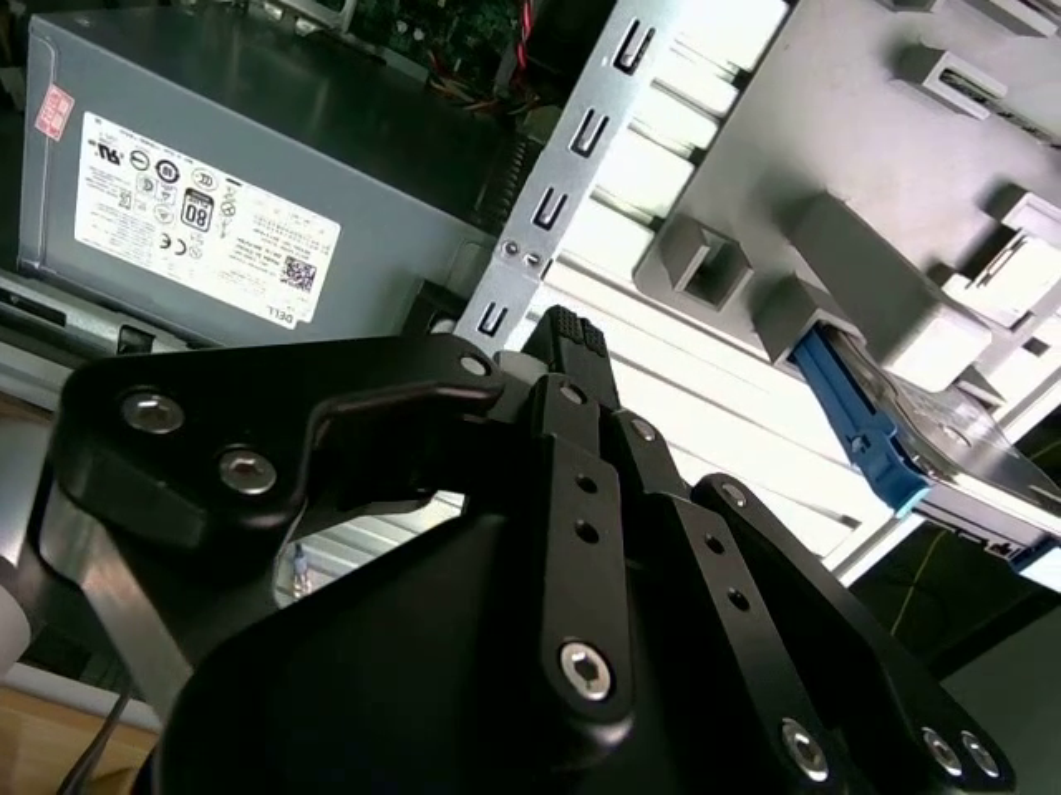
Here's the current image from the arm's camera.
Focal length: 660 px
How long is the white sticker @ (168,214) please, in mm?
77
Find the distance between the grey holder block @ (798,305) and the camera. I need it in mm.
344
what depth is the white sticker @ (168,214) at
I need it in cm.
20.1
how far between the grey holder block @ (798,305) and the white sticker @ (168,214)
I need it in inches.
11.5
